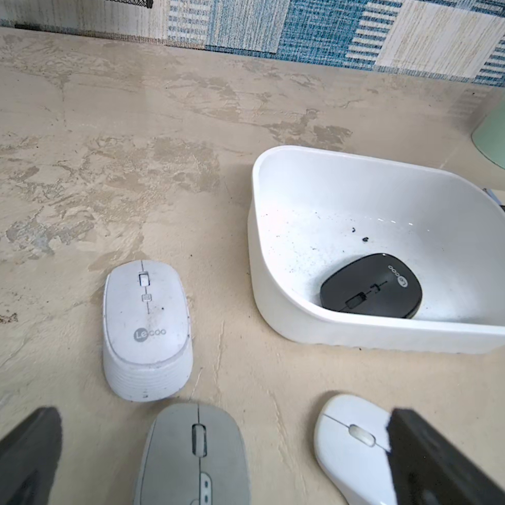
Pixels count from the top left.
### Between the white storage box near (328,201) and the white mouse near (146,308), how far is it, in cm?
20.9 cm

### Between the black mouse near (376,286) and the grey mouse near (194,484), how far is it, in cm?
18.4 cm

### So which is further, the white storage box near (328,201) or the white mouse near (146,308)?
the white storage box

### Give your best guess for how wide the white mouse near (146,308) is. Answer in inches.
2.1 in

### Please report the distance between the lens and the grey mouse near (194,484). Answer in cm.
17.2 cm

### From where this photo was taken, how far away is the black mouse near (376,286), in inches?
10.7 in

